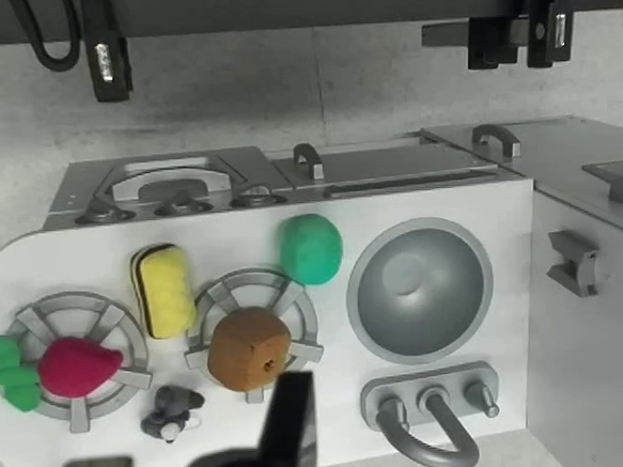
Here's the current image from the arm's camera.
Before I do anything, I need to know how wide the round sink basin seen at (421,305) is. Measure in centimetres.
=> 16.4 centimetres
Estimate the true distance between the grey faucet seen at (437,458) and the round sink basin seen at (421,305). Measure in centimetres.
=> 17.1 centimetres
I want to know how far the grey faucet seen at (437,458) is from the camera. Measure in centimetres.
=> 79.9 centimetres
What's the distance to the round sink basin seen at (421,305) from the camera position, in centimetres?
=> 86.1 centimetres
